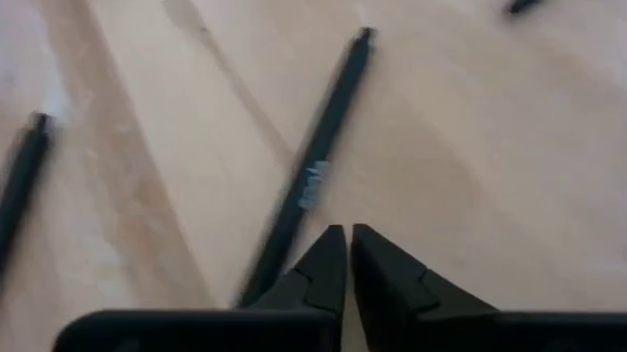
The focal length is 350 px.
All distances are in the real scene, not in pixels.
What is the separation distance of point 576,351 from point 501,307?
6.7 cm

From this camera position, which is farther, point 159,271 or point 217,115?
point 217,115

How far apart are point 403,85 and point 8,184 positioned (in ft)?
0.496

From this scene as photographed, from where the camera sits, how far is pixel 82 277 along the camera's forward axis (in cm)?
11.2

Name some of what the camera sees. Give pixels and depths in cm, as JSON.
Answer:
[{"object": "pen", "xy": [314, 168], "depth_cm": 11.7}]

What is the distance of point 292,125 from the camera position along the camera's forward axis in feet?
0.422

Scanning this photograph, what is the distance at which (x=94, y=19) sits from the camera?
170 mm

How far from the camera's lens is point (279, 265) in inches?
4.14

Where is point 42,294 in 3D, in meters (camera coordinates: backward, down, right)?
(-0.111, 0.039, -0.088)

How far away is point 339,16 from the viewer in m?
0.150

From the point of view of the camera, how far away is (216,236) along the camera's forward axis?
0.113 m

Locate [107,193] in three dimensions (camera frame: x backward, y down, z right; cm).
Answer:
(-12.5, 0.6, -7.5)

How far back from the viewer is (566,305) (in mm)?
93

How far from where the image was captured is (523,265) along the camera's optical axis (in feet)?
0.323

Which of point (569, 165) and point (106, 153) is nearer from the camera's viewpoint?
point (569, 165)

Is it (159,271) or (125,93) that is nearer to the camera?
(159,271)

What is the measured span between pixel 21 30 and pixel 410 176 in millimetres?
201

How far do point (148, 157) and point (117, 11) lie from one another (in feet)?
0.299
